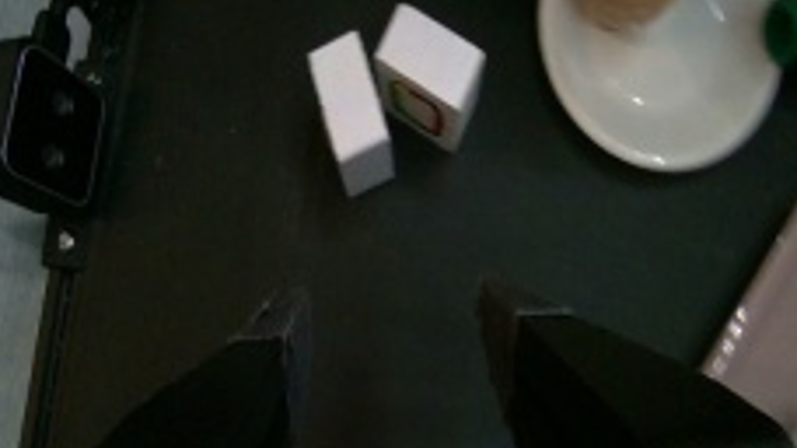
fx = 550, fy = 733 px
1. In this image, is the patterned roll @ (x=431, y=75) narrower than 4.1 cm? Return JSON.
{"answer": false}
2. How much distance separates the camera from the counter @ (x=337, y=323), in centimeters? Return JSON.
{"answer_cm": 28.4}
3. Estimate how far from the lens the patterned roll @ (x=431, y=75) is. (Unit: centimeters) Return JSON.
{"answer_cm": 26.9}
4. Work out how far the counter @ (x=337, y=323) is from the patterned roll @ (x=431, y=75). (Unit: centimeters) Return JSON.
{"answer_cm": 10.5}
